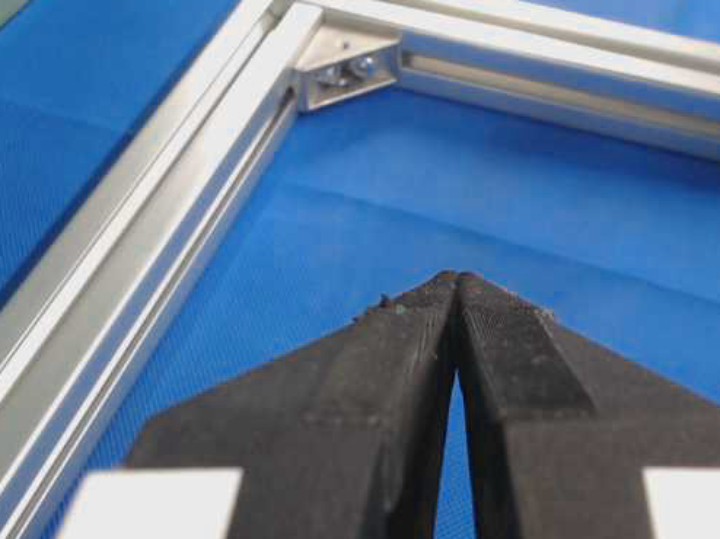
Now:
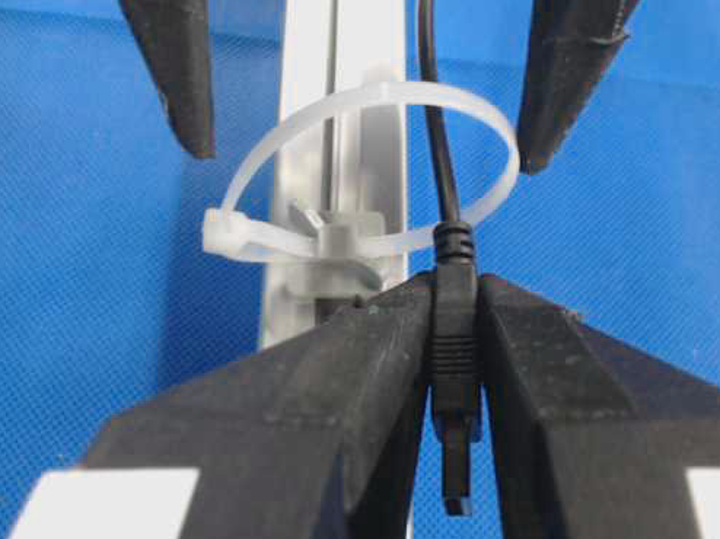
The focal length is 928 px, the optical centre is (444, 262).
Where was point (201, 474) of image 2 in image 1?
on the gripper
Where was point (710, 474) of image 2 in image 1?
on the gripper
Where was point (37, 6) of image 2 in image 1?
out of view
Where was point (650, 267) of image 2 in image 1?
out of view
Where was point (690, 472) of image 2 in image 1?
on the gripper
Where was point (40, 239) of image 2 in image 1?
out of view
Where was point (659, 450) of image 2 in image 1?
on the gripper
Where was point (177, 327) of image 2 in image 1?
out of view
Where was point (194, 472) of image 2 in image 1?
on the gripper
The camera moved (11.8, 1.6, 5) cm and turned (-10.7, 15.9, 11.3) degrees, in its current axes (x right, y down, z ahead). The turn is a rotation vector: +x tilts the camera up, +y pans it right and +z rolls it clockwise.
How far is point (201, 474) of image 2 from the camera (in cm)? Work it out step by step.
Match in image 1: it moves with the camera, so can't triangulate
Depth ≈ 6.9 cm
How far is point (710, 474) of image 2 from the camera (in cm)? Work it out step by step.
Match in image 1: it moves with the camera, so can't triangulate
Depth ≈ 6.9 cm
